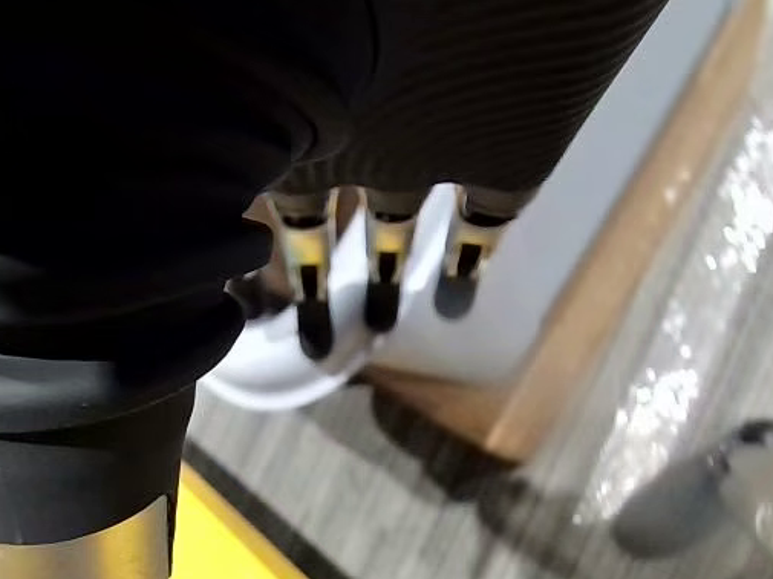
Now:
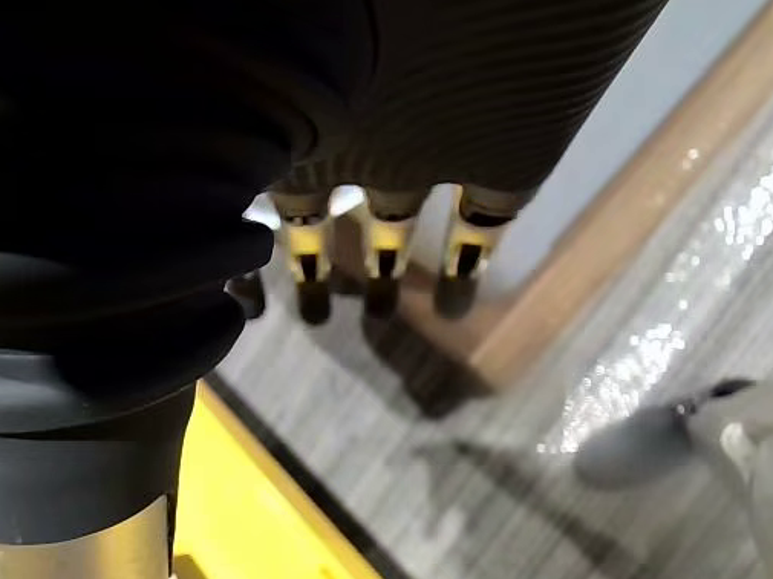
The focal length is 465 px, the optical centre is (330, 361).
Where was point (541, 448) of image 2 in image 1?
[577, 519]
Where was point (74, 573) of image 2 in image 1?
on the gripper
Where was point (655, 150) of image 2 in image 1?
[618, 216]
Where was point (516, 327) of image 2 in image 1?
[522, 398]
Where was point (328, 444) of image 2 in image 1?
[357, 542]
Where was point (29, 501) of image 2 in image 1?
on the gripper
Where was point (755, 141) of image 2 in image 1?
[715, 186]
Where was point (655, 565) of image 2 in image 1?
out of view
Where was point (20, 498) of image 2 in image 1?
on the gripper
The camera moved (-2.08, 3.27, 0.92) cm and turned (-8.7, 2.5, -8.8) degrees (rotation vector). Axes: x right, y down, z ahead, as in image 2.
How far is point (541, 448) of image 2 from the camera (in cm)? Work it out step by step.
In image 1: (577, 519)
Lens distortion: small
Without the rotation = (577, 519) rotated by (8.7, -2.5, 8.8) degrees = (522, 473)
Shift in y = 473 - 448 = 25 px
Pixels from centre = 473 - 361 = 112 px
Depth = (focal length · move down - pixels from centre · move ahead) / shift = (465 · 3.27 - 112 · 0.92) / 25 = (1520.55 - 103.04) / 25 = 1417.51 / 25 = 56.7 cm
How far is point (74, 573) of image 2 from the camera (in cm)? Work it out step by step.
In image 1: it moves with the camera, so can't triangulate
Depth by eye ≈ 7.4 cm
